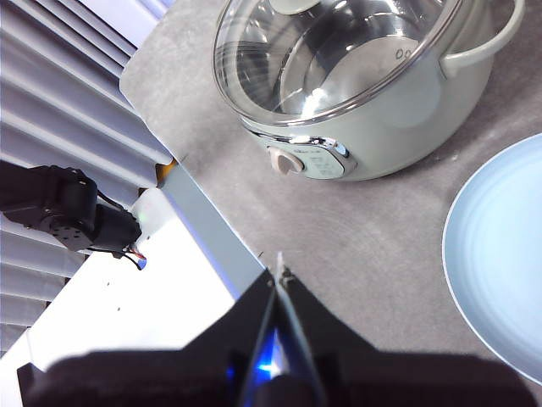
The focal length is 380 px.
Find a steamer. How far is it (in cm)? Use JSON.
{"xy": [373, 94], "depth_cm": 27.8}
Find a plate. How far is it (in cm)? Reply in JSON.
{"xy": [500, 255], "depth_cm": 31.2}
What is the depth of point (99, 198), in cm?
50.2
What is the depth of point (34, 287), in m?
1.33
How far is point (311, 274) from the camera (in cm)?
39.9
